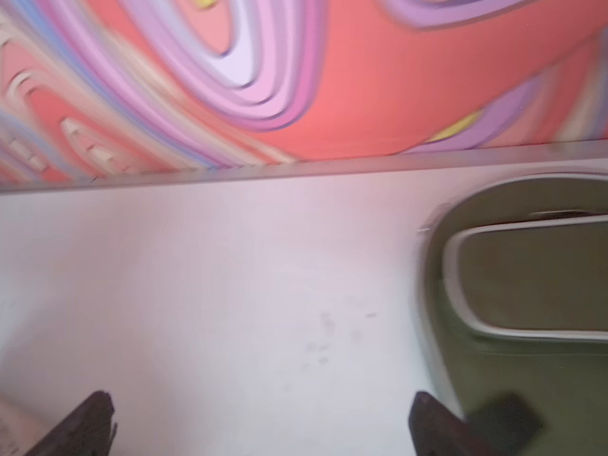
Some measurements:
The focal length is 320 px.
From where the camera is, is the point at <147, 112> the more distant one compared to the point at <470, 79>? Reply YES or NO.
YES
If you measured from the camera, how much farther would the point at <334, 132> be than the point at <196, 30>? Use mm. Use a full sentence.
With the point at <196, 30> set to zero depth, the point at <334, 132> sits at 85 mm.
Could you check which is nearer to the camera, the point at <463, 67> or the point at <569, 455>? Use a full sentence.
Of the point at <463, 67> and the point at <569, 455>, the lower depth value goes to the point at <569, 455>.
the depth at the point at <391, 329>? Use mm. Tell me briefly.
The depth of the point at <391, 329> is 283 mm.
